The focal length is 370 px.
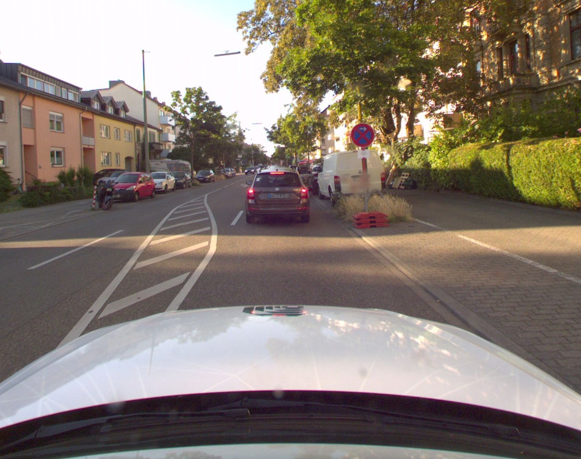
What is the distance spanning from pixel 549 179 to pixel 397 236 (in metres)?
4.29

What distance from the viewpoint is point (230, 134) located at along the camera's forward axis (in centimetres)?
4933

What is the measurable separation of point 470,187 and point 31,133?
30210 millimetres

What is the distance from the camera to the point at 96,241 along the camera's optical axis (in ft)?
27.2

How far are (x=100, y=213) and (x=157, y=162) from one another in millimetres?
37966

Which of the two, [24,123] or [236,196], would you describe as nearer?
[236,196]

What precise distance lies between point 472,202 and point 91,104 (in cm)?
3911

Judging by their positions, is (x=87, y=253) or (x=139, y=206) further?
(x=139, y=206)

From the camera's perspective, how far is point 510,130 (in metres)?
14.7

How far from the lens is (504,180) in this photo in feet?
35.7

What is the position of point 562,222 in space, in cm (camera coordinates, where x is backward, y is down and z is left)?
(-840, -20, -577)

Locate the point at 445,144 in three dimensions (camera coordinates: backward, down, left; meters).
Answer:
(-14.86, -3.37, -6.15)

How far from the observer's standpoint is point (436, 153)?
49.2 feet

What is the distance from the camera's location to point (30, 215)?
1427cm

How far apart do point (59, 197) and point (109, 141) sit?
2405 centimetres

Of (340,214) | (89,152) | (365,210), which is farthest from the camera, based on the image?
(89,152)

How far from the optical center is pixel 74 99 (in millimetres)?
34148

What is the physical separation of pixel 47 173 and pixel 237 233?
28029mm

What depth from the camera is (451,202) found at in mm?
12574

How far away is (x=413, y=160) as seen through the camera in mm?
17875

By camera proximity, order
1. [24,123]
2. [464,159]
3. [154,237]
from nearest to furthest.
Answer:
[154,237]
[464,159]
[24,123]

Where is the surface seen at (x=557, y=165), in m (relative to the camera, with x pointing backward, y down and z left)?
(-8.81, -1.48, -6.10)

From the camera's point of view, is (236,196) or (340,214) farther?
(236,196)
